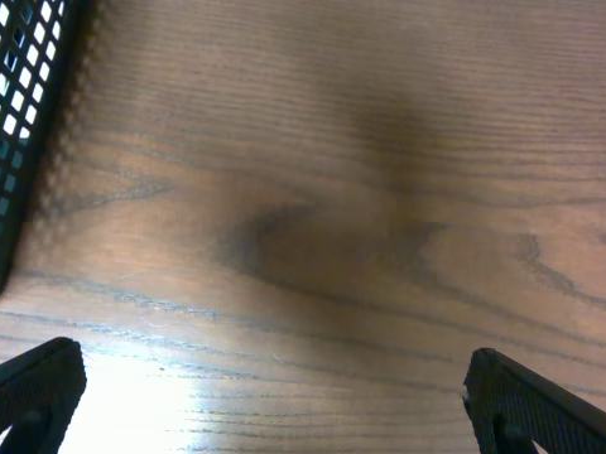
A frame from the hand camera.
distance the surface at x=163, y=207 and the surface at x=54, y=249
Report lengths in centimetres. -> 6.1cm.
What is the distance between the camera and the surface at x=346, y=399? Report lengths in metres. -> 0.217m.
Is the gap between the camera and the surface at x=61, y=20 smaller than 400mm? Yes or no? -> Yes.
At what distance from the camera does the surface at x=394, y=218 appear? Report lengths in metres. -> 0.239m.
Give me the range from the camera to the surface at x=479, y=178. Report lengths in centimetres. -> 25.2cm.
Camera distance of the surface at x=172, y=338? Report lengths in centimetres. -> 20.9cm.
